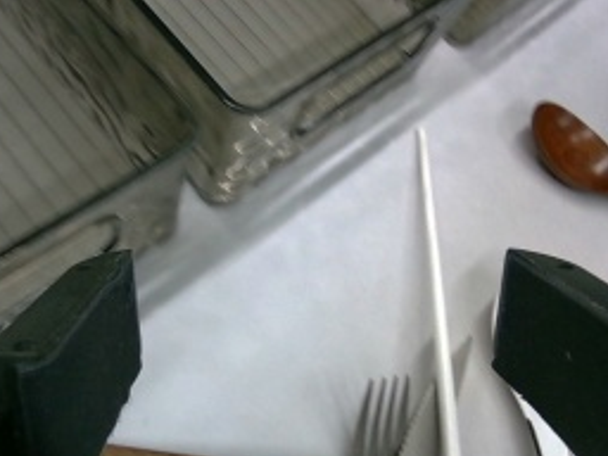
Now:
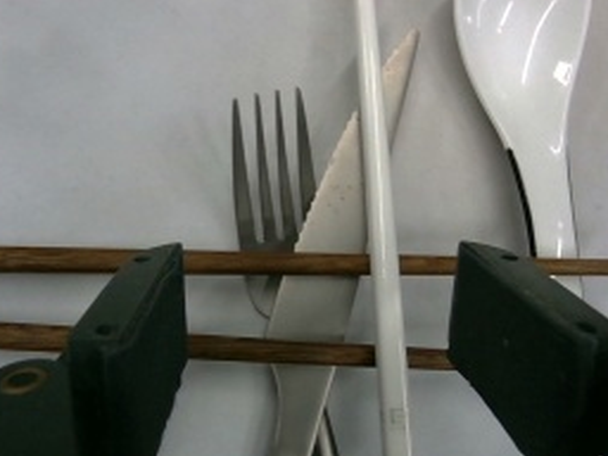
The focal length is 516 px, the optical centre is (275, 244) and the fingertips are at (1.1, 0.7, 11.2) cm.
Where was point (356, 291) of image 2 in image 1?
out of view
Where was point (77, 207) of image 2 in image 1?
[247, 431]
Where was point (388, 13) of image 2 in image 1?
[451, 313]
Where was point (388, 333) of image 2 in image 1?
out of view
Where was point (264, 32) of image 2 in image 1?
[371, 321]
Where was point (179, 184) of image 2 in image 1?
[312, 420]
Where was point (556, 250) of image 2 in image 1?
out of view
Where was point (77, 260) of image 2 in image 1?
out of view
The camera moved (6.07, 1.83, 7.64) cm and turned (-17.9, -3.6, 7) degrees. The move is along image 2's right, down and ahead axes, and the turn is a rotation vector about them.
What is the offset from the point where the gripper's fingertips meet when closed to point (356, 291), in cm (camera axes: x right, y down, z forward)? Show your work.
Same point in image 1: out of view, so can't triangulate
Depth ≈ 14.3 cm
Right of the camera = (x − centre x) × depth / focal length = (356 − 275) × 14.3 / 516 = 2.2 cm
Down from the camera = (y − centre y) × depth / focal length = (291 − 244) × 14.3 / 516 = 1.3 cm
Offset = (right, down, depth) − fingertips = (2.2, 1.3, 14.3) − (1.1, 0.7, 11.2) = (1.1, 0.6, 3.1) cm
Between the fingers? no
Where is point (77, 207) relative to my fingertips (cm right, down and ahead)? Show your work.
Same point in image 1: (247, 431)
Lens distortion: small
Without the rotation = (247, 431) rotated by (17.9, 3.6, -7) degrees = (292, 262)
Disparity in x = 292 − 77 = 215 px
Pixels from centre = 292 − 275 = 17 px
Depth = (focal length × move right − pixels from centre × move ahead) / disparity = (516 × 6.07 − 17 × 7.64) / 215 = (3132.12 − 129.88) / 215 = 3002.24 / 215 = 14.0 cm
Right of the camera = (x − centre x) × depth / focal length = (77 − 275) × 14.0 / 516 = -5.4 cm
Down from the camera = (y − centre y) × depth / focal length = (207 − 244) × 14.0 / 516 = -1.0 cm
Offset = (right, down, depth) − fingertips = (-5.4, -1.0, 14.0) − (1.1, 0.7, 11.2) = (-6.5, -1.7, 2.8) cm
Between the fingers? no
